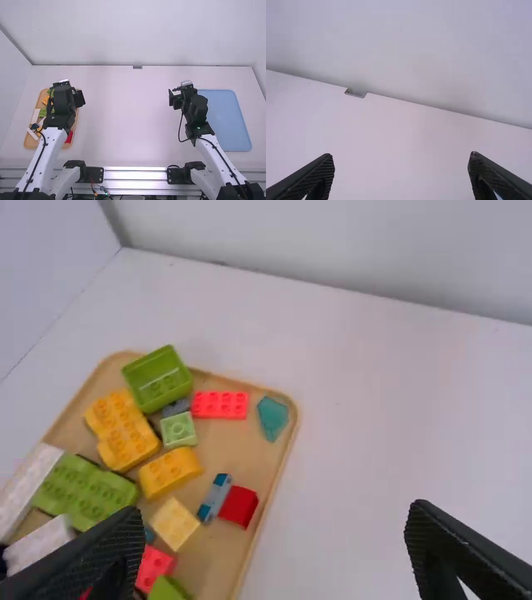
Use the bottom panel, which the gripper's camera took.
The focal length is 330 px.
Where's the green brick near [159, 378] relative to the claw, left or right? Left
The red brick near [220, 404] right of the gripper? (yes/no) No
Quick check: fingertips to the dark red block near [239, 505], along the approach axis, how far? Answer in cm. Approximately 15.6 cm
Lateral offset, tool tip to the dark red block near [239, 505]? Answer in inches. 1.3 in left
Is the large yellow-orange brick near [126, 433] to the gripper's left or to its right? Left
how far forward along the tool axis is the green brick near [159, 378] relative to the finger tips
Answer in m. Approximately 0.289 m
